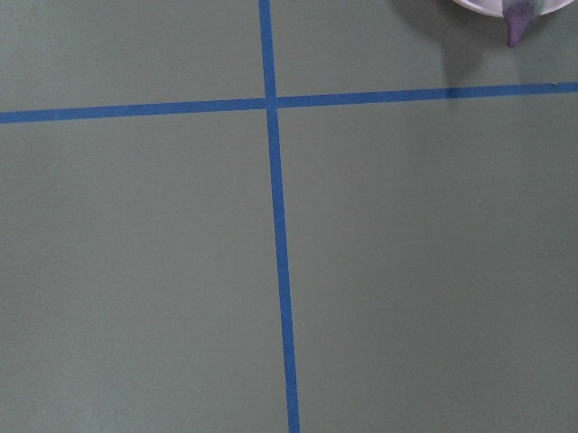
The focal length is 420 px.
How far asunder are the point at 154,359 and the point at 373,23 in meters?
0.371

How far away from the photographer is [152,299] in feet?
1.253

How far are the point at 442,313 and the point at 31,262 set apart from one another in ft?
1.245

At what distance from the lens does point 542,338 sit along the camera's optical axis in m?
0.396

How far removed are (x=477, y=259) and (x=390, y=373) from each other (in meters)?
0.134

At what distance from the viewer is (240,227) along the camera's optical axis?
0.385 metres

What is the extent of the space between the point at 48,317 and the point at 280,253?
218 millimetres

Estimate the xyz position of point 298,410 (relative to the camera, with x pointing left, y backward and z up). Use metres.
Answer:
(-0.009, -0.387, -0.178)

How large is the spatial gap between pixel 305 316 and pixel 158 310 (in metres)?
0.135

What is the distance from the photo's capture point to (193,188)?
38.3 centimetres

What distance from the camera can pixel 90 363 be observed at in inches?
14.95

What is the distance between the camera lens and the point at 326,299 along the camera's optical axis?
0.388 meters

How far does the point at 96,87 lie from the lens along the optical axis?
1.246 feet

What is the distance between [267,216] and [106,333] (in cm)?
18.1

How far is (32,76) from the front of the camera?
0.378 meters

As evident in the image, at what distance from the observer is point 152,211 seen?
38.2 cm

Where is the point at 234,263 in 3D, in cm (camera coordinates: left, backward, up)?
(5.0, -38.5, -4.2)

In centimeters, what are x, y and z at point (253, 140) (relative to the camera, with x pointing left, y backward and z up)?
(3.3, -38.6, 7.2)
